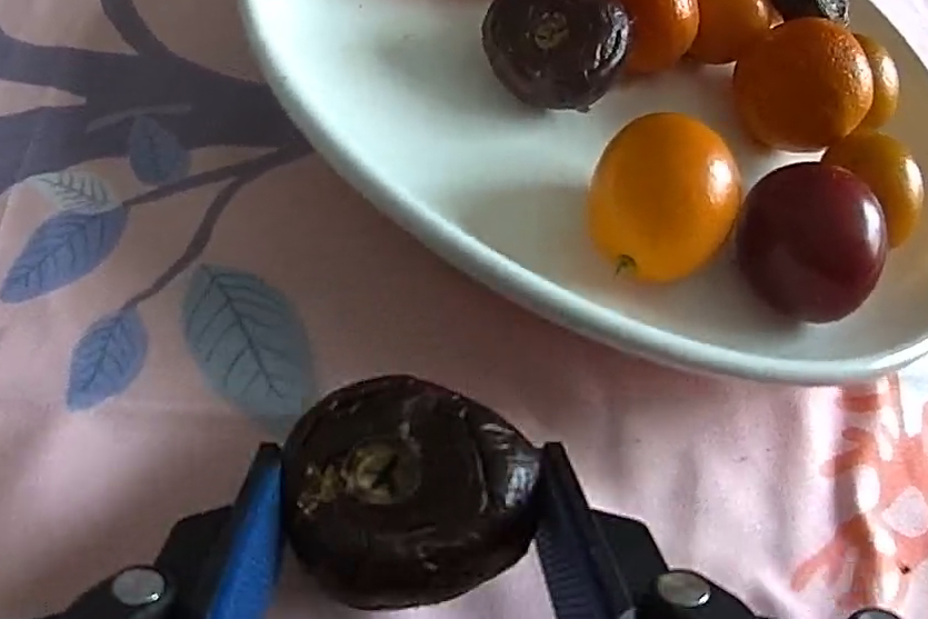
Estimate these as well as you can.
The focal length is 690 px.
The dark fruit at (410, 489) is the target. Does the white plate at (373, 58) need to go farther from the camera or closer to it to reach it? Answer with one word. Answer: closer
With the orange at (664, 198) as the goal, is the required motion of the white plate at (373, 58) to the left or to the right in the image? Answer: right
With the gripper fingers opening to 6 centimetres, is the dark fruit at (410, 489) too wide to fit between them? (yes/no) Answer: No.
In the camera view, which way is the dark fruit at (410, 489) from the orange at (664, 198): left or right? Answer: left
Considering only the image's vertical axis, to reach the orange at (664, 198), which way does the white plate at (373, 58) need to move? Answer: down
